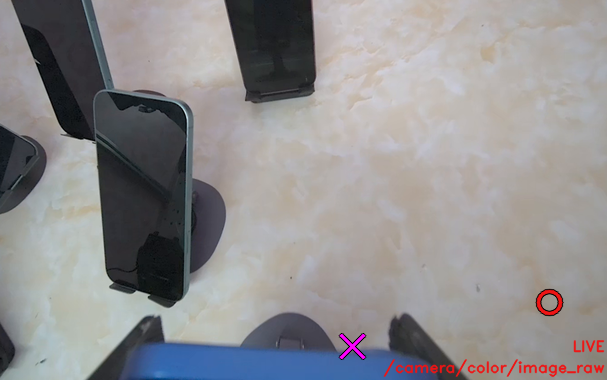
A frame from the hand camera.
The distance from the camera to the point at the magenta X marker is 24.4 cm.
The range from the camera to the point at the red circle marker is 24.8 cm.
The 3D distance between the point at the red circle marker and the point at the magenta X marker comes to 14.7 cm.
